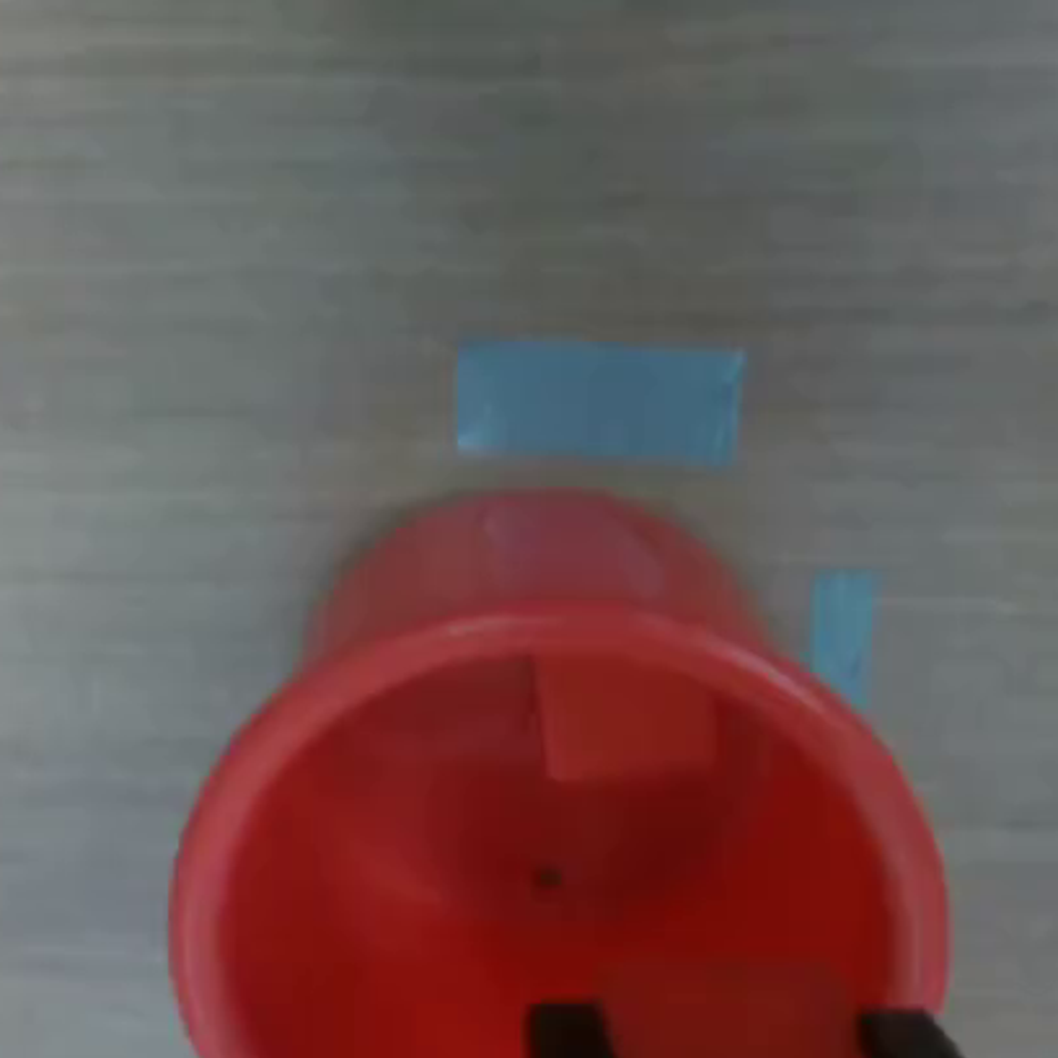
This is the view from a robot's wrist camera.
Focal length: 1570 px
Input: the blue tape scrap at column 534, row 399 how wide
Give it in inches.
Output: 0.7 inches
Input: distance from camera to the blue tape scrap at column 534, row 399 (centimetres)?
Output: 24.6 centimetres
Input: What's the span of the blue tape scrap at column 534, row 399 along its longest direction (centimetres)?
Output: 4.4 centimetres
